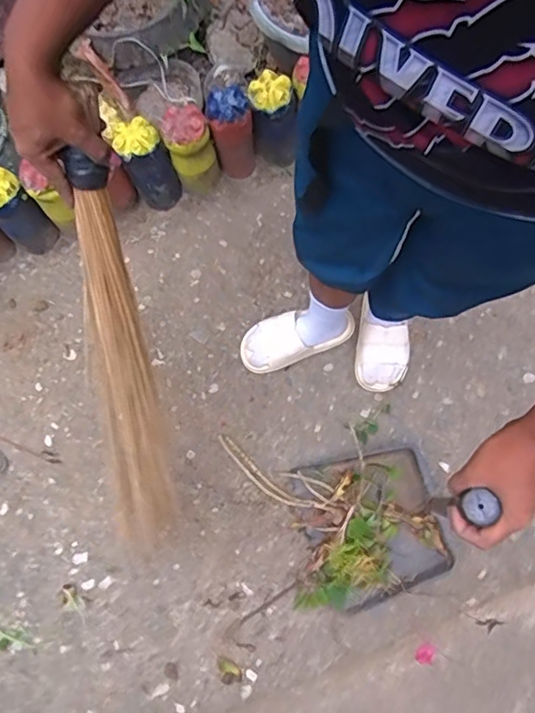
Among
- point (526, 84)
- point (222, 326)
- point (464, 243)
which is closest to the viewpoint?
point (526, 84)

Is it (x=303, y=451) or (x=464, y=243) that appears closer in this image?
(x=464, y=243)

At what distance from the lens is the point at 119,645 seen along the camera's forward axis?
1025mm

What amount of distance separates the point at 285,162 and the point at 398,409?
58.7 centimetres

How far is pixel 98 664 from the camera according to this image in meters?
1.02

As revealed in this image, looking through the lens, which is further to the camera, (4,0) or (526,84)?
(4,0)

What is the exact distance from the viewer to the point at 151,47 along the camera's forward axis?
1083 mm

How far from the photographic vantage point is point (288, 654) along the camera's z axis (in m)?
1.02

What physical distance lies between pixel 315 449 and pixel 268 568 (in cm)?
24.4

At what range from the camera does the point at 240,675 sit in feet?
3.30

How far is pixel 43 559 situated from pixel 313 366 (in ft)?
2.13

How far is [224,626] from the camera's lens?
1029 mm

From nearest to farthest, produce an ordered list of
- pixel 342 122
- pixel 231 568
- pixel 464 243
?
pixel 342 122
pixel 464 243
pixel 231 568

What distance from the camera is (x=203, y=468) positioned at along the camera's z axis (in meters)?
1.10

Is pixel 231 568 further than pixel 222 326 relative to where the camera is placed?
No

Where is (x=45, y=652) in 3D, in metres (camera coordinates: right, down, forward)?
(-0.416, 0.555, 1.026)

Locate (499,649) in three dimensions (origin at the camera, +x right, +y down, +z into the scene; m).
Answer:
(0.462, 0.583, 1.089)

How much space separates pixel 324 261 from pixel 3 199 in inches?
25.11

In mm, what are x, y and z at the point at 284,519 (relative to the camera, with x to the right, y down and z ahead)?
(34, 316, 1063)

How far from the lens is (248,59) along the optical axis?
3.926ft

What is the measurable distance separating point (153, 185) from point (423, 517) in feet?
2.75

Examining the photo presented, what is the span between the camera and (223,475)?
1.09 metres

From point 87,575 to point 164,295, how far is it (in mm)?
583
